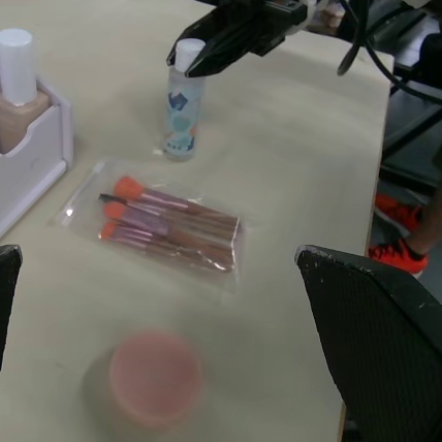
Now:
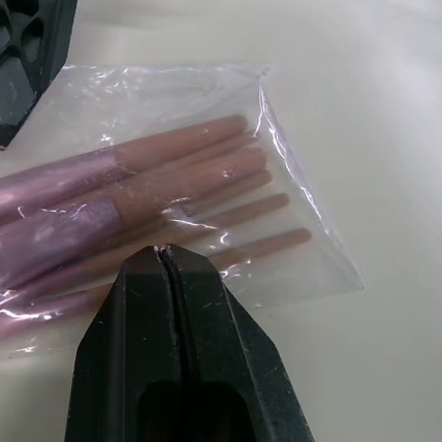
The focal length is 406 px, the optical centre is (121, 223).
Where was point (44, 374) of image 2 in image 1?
[134, 283]
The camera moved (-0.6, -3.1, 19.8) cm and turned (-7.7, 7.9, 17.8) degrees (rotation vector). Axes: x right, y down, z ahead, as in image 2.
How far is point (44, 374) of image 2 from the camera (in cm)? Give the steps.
Match in image 1: (134, 283)
Lens distortion: small
With the camera's turn undone = (134, 283) rotated by (7.7, -7.9, -17.8) degrees = (88, 231)
Disparity in y = 231 - 374 = -143 px
Pixels from centre = 231 - 223 = 8 px
Depth = (focal length * move down - pixels from centre * move ahead) / disparity = (406 * (-3.1) - 8 * 19.8) / (-143) = (-1258.6 - 158.4) / (-143) = -1417 / (-143) = 9.9 cm
